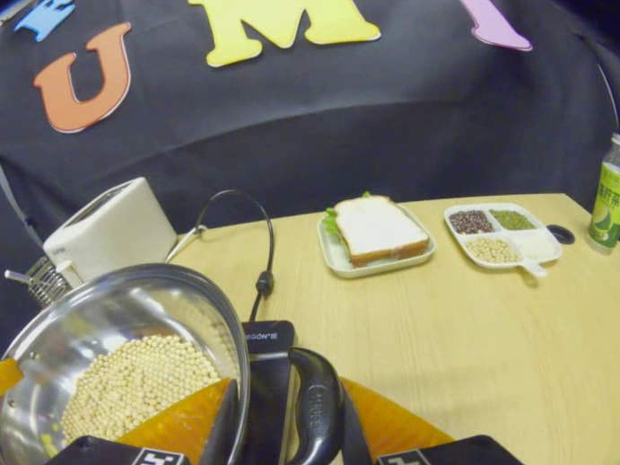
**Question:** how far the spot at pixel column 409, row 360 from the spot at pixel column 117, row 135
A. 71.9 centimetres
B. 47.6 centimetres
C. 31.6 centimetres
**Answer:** A.

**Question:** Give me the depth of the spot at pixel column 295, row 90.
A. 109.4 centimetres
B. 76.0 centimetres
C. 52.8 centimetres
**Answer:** C.

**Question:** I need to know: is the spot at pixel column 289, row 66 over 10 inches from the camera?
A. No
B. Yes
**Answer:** B.

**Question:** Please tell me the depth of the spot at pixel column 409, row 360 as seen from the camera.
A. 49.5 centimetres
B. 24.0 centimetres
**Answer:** B.

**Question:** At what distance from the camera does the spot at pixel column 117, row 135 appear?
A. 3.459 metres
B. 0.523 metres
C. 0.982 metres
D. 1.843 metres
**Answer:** B.

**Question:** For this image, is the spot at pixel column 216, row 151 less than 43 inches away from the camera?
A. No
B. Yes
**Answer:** B.

